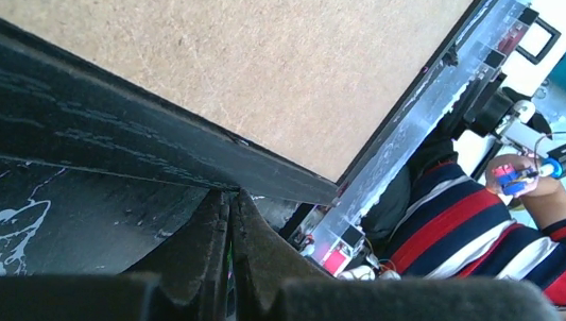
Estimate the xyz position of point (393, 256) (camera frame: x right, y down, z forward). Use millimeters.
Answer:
(274, 241, 1201)

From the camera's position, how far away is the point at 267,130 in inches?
6.48

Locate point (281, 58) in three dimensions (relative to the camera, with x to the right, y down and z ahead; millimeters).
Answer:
(-1, -30, 137)

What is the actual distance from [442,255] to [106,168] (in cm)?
114.2

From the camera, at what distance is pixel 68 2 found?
0.213 feet

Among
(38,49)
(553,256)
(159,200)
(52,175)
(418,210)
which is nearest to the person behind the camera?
(38,49)

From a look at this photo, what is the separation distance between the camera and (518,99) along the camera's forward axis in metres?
1.212

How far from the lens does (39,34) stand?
65 millimetres

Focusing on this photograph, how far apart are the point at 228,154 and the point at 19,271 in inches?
2.76

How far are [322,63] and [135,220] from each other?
0.282 feet

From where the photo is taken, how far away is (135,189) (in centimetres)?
12.3

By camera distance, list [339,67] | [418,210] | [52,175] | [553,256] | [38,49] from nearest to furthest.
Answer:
[38,49] → [52,175] → [339,67] → [553,256] → [418,210]

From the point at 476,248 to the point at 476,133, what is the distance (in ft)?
0.953

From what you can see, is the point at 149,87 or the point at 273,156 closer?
the point at 149,87

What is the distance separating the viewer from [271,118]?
0.529 feet

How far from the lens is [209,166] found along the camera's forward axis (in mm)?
144

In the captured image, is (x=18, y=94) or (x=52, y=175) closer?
(x=18, y=94)

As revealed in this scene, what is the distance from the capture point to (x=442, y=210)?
3.891 ft

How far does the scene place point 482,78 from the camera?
2.981 ft

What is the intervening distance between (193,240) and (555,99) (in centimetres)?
272.7

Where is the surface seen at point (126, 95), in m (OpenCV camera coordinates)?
(-0.032, -0.013, 0.090)

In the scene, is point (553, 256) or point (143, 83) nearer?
point (143, 83)

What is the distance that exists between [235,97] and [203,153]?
0.065 feet
